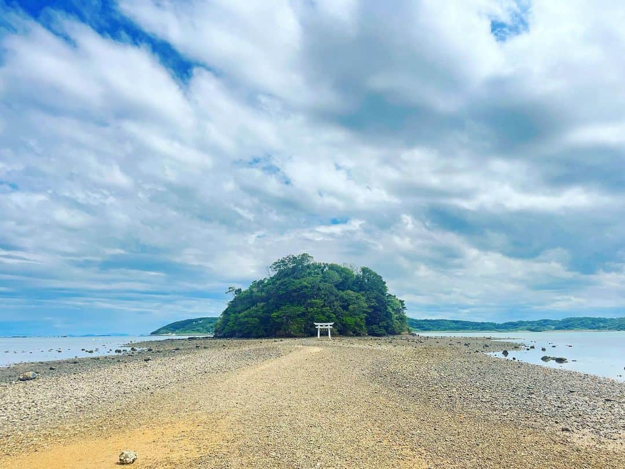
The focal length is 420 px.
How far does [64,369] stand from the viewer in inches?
1213

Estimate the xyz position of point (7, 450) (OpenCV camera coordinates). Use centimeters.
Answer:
(-765, 540, 1051)

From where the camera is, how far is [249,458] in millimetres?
9430

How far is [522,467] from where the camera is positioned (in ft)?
29.8

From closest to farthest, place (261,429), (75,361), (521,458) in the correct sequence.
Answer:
(521,458) → (261,429) → (75,361)

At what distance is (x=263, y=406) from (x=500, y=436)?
7.43 meters

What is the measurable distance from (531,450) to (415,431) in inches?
112

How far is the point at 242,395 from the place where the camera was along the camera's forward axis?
16.3 meters

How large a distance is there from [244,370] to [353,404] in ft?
36.2

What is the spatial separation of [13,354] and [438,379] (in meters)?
64.6

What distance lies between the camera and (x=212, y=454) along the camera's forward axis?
9.74 meters

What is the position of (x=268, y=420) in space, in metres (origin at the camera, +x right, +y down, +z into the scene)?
(-1.31, 5.56, 12.56)

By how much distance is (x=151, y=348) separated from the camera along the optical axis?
59219mm

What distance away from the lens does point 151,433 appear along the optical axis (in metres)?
11.5

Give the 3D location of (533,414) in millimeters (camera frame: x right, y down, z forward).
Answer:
(7167, 5836, 13578)

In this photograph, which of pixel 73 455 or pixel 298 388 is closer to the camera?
pixel 73 455

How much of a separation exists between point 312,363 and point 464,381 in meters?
10.6

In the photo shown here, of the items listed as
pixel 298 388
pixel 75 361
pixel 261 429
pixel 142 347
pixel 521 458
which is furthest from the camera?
pixel 142 347

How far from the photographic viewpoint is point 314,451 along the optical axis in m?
9.91

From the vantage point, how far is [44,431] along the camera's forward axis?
12.1 m

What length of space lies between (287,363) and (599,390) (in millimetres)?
17054

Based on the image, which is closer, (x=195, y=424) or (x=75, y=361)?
(x=195, y=424)
